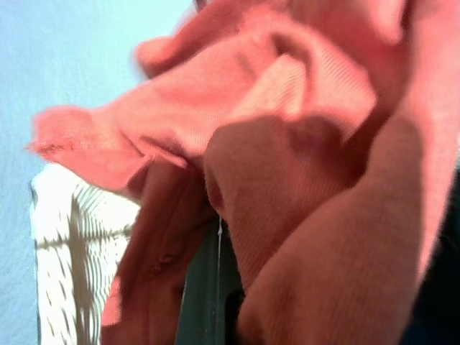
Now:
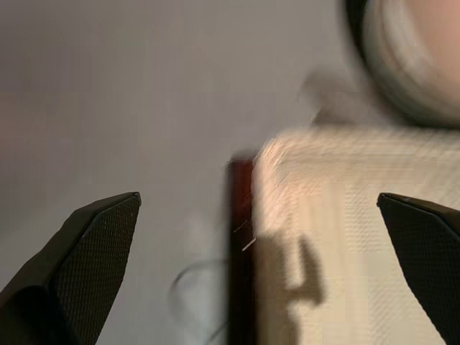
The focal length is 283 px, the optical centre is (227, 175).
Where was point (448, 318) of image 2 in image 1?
on the gripper
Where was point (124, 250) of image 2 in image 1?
on the gripper
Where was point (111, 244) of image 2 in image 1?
on the gripper
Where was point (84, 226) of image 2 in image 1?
on the gripper
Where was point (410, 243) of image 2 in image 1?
on the gripper
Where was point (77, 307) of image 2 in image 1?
on the gripper
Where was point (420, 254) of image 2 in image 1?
on the gripper
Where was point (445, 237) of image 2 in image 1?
on the gripper
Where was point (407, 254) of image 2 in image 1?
on the gripper
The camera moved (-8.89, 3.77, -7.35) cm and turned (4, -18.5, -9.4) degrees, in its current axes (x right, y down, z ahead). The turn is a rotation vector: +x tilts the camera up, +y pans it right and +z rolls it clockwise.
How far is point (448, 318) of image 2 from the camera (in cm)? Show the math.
Match in image 1: it moves with the camera, so can't triangulate
Depth ≈ 7.6 cm
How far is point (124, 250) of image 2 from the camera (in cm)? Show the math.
Match in image 1: it moves with the camera, so can't triangulate
Depth ≈ 9.5 cm
